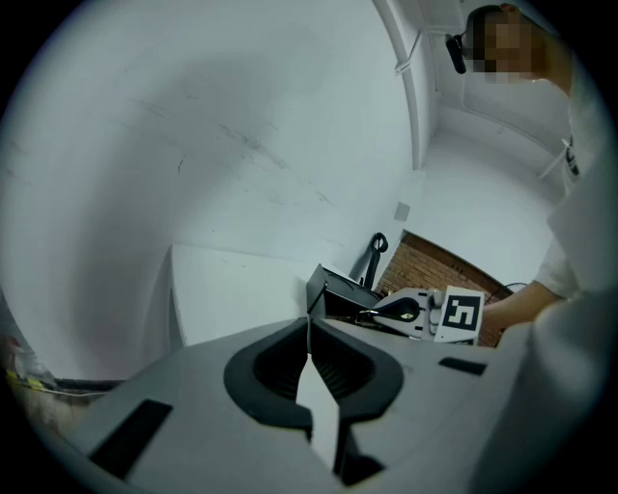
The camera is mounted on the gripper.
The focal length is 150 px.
[INFO] nearest to cam (the point at (357, 228)|the point at (410, 205)): the point at (357, 228)
[INFO] farther from viewpoint the point at (202, 296) vs the point at (336, 287): the point at (336, 287)
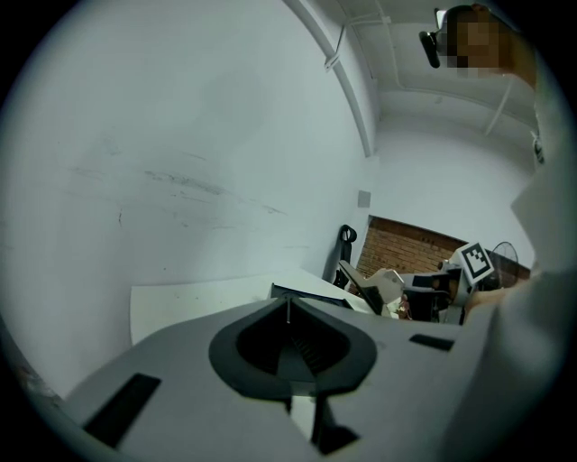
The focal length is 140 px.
[INFO] nearest to cam (the point at (250, 272)|the point at (258, 162)): the point at (258, 162)
[INFO] farther from viewpoint the point at (349, 128) vs the point at (359, 177): the point at (359, 177)
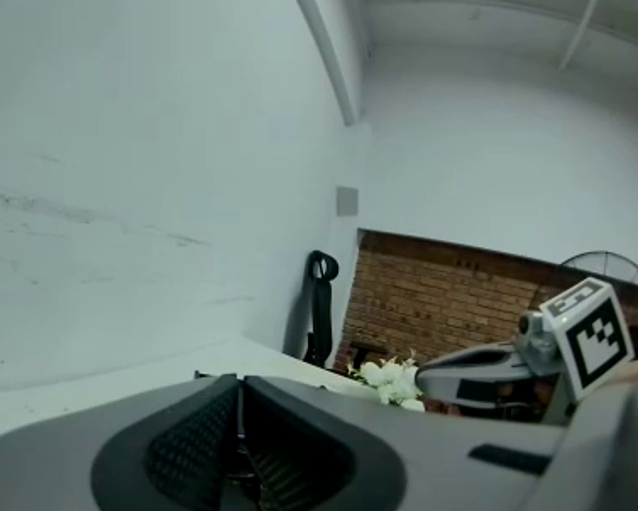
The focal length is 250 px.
[INFO] nearest to cam (the point at (315, 63)|the point at (401, 271)): the point at (315, 63)
[INFO] farther from viewpoint the point at (200, 149) vs the point at (93, 207): the point at (200, 149)
